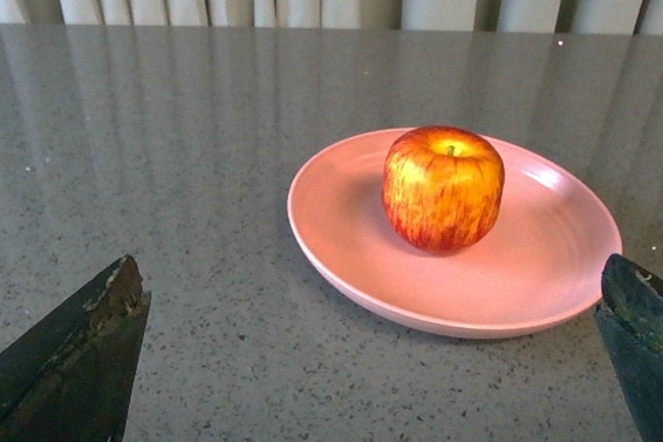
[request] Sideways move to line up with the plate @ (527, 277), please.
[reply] Right: 115 mm.
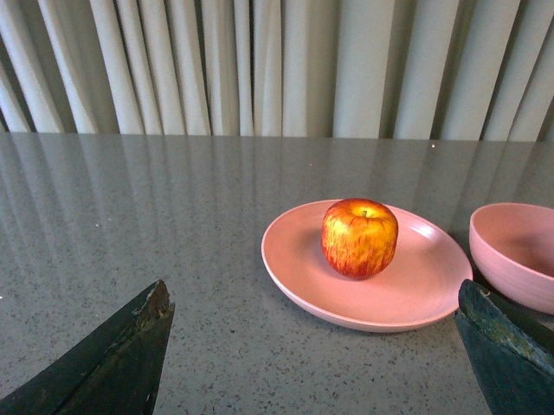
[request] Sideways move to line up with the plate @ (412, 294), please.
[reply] Right: 114 mm.
